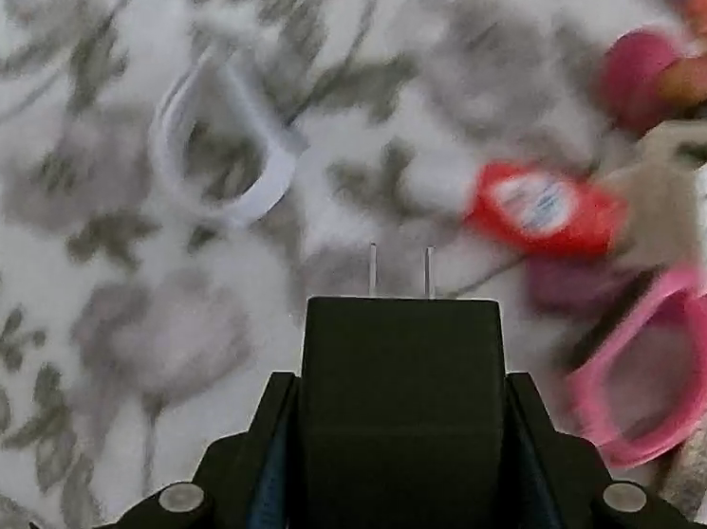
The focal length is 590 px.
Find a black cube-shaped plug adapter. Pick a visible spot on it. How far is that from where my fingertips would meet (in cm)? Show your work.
Where the fingertips would meet: at (394, 392), depth ≈ 13.1 cm
Black cube-shaped plug adapter: at (405, 472), depth ≈ 9.6 cm
Ahead = object depth - fingertip depth = 9.6 - 13.1 = -3.5 cm
Right of the fingertips ≈ 0.2 cm
Down from the fingertips ≈ 0.6 cm
Straight-line distance = √(ahead² + right² + down²) = √((-3.5)² + 0.2² + 0.6²) = 3.6 cm
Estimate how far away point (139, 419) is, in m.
0.175
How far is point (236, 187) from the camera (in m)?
0.202
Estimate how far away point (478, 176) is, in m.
0.191
